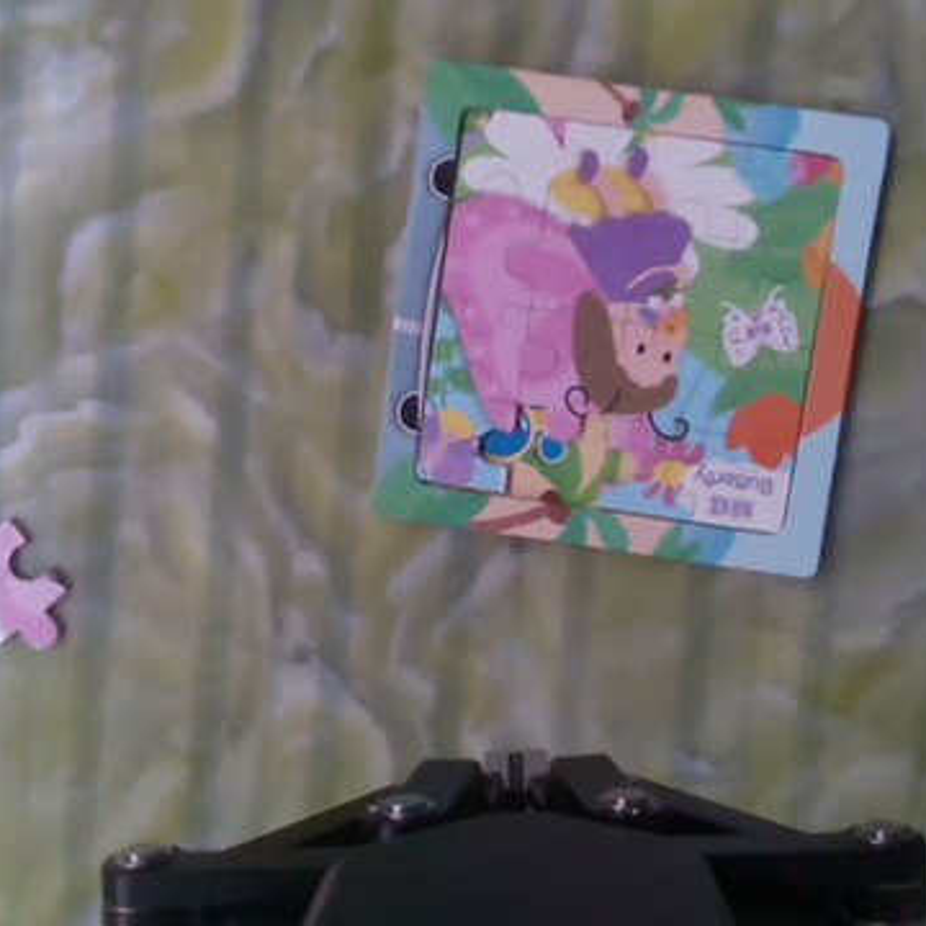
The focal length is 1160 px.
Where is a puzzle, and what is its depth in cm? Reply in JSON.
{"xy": [641, 243], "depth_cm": 37.2}
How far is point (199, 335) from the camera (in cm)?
38.2
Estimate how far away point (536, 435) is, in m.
0.379
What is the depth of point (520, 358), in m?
0.376
